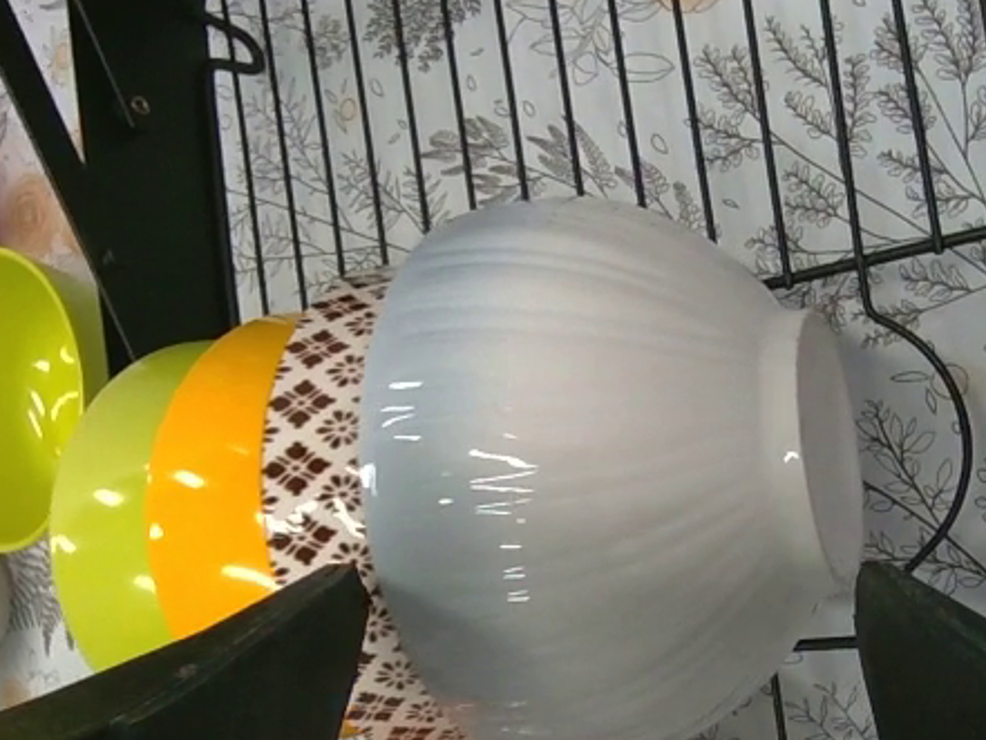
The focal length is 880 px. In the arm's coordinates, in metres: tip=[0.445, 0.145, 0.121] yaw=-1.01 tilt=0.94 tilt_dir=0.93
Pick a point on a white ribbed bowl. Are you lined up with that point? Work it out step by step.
White ribbed bowl: at (593, 472)
Going straight down, the gripper lands at: (607, 583)
Gap right in the image ≈ 0.004 m
Gap up in the image ≈ 0.020 m
Image right, in the arm's axes = (cos(yaw), sin(yaw)) = (cos(-1.01), sin(-1.01)) = (0.532, -0.847)
Image up, in the arm's axes = (-sin(yaw), cos(yaw)) = (0.847, 0.532)
Move = gap right × image right + gap up × image up = 0.004 × (0.532, -0.847) + 0.020 × (0.847, 0.532) = (0.019, 0.007) m
New position = tip + move = (0.445, 0.145) + (0.019, 0.007) = (0.464, 0.152) m
Distance to move = √(0.019² + 0.007²) = 0.02025 m
Lined up (within 0.02 m)? 0.02025 ≥ 0.02, so no
